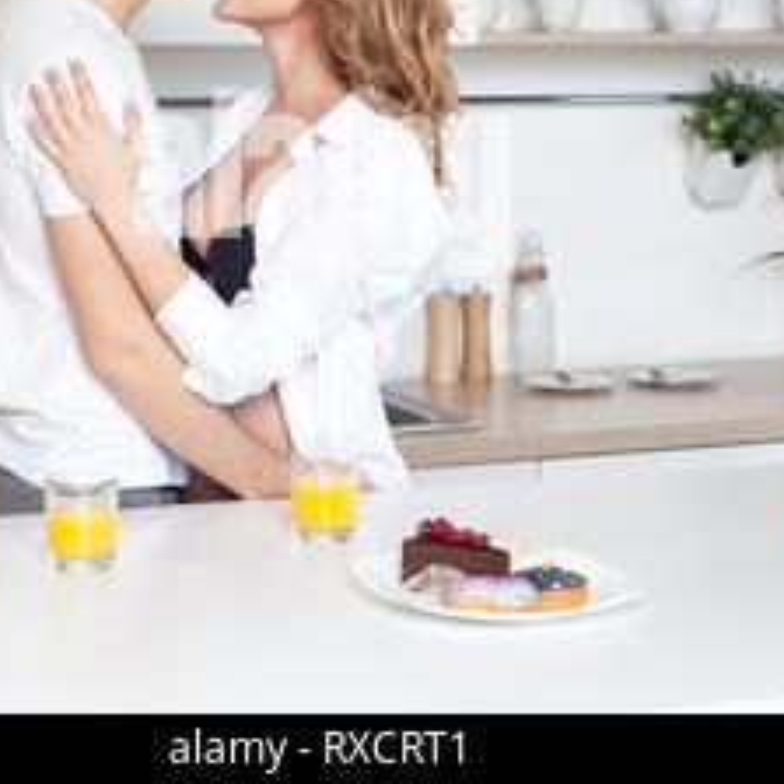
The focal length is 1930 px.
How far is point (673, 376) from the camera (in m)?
3.793
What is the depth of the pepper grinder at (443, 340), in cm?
375.8
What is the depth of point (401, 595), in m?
1.775
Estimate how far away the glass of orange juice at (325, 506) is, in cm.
197.0
